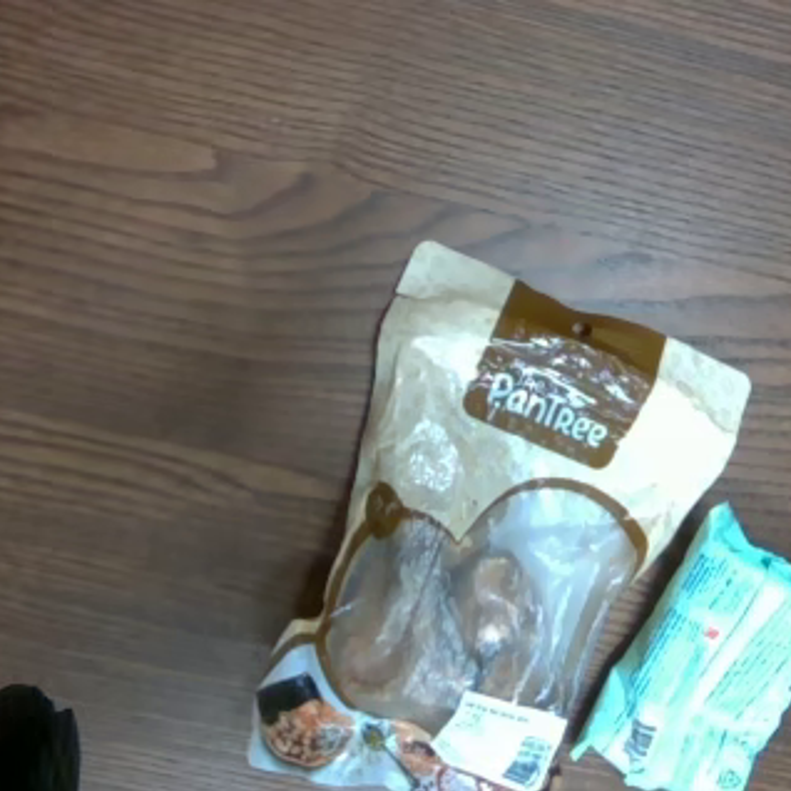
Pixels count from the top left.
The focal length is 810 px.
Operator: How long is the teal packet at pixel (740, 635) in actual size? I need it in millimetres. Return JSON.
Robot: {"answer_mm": 116}
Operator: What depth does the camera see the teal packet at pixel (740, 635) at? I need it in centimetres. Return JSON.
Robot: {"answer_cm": 33.8}
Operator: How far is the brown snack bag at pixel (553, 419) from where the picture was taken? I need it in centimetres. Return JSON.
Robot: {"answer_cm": 33.7}
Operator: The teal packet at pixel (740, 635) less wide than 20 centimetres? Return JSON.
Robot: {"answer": true}
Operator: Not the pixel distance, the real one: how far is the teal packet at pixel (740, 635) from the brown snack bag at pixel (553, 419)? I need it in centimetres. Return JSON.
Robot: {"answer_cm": 12.0}
